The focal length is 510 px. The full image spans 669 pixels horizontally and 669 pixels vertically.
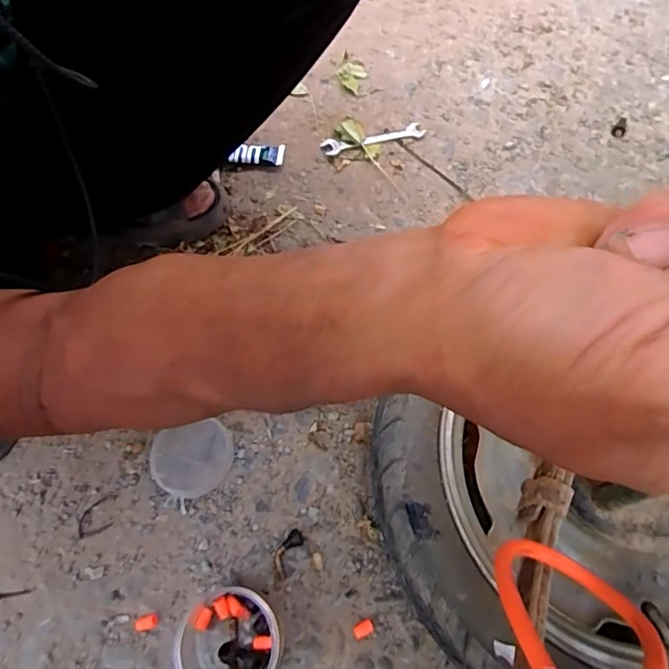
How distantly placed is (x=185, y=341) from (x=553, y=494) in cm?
26.3

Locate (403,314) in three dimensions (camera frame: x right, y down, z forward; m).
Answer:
(0.019, -0.005, 0.139)

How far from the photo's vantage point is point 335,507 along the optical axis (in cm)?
49.7

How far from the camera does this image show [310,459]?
0.517 metres

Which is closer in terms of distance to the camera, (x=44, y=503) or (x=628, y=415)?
(x=628, y=415)

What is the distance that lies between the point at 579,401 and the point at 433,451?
0.337m

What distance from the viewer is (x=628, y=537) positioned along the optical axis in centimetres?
38.8

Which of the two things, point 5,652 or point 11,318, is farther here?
point 5,652

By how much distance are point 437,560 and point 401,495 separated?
0.180ft

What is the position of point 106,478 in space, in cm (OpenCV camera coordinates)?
(-23.3, 14.7, 52.3)

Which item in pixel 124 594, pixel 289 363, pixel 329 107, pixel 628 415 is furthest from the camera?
pixel 329 107

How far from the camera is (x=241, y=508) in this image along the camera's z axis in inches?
19.82

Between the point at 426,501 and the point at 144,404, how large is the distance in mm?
260

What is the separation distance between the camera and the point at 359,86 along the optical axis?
75.1cm

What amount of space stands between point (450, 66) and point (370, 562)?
2.252 feet

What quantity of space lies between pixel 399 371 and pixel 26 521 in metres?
0.514

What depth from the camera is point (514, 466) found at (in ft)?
1.566

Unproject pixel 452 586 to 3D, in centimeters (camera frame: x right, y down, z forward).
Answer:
(8.9, 19.1, 38.7)

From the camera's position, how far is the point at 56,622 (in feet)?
1.524

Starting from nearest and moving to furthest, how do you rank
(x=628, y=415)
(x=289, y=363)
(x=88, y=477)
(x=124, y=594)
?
(x=628, y=415), (x=289, y=363), (x=124, y=594), (x=88, y=477)

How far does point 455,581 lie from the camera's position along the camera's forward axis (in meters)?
0.389

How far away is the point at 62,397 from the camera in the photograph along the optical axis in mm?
264

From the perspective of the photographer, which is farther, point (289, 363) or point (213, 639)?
point (213, 639)
